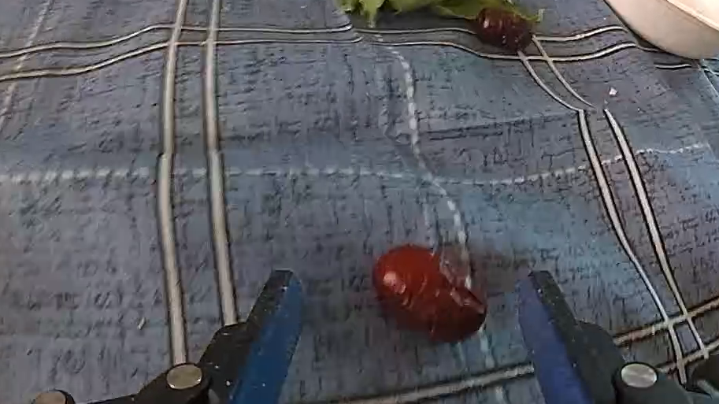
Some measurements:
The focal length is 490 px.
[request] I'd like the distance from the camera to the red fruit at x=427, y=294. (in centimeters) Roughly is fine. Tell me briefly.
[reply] From where the picture was taken, the red fruit at x=427, y=294 is about 12 cm away.
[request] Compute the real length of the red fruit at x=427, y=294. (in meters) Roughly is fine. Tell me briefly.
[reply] The longest visible dimension of the red fruit at x=427, y=294 is 0.03 m.
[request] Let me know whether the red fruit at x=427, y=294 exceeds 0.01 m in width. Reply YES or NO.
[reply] YES.
